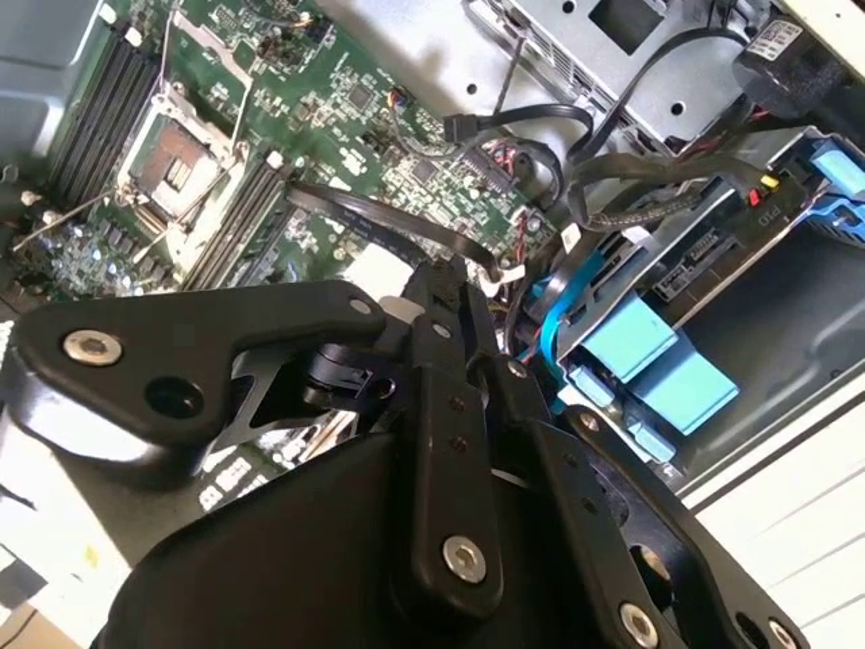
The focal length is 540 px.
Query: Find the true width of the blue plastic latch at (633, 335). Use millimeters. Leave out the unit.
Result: 26
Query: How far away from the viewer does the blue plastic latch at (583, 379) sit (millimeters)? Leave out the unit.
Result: 202
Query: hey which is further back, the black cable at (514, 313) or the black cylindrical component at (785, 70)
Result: black cable
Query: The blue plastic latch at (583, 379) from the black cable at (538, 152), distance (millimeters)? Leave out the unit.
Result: 158
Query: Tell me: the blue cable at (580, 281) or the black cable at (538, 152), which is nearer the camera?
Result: blue cable
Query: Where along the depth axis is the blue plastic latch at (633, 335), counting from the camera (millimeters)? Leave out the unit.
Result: 195
